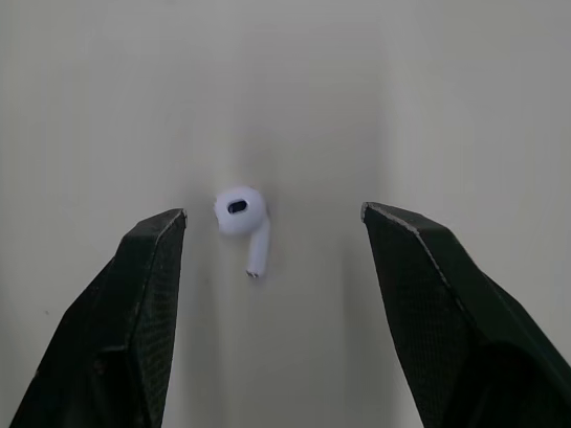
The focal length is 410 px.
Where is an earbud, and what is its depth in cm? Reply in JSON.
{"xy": [240, 210], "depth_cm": 13.7}
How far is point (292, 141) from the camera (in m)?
0.139
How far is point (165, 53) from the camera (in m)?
0.134
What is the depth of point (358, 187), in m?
0.142
